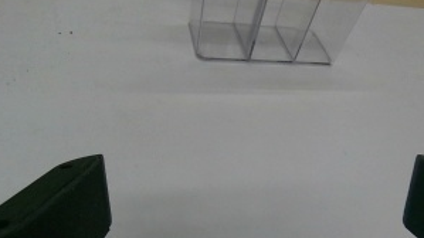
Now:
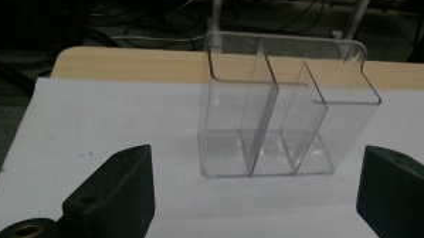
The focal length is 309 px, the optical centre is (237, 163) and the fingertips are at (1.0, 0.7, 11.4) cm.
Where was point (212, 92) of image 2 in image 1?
out of view
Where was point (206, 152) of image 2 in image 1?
[200, 38]
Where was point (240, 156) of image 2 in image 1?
[235, 44]
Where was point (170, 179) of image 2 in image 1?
[164, 60]
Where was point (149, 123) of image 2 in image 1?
[136, 11]
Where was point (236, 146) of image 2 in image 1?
[230, 35]
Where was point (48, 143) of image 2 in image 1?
[19, 20]
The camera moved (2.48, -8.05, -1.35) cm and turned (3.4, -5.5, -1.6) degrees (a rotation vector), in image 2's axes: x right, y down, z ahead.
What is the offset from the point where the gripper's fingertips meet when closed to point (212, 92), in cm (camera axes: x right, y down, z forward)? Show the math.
Match in image 1: out of view, so can't triangulate
Estimated depth ≈ 20.4 cm
Right of the camera = (x - centre x) * depth / focal length = (212 - 237) * 20.4 / 309 = -1.7 cm
Down from the camera = (y - centre y) * depth / focal length = (92 - 163) * 20.4 / 309 = -4.7 cm
Offset = (right, down, depth) - fingertips = (-1.7, -4.7, 20.4) - (1.0, 0.7, 11.4) = (-2.7, -5.4, 9.0) cm
Between the fingers? no
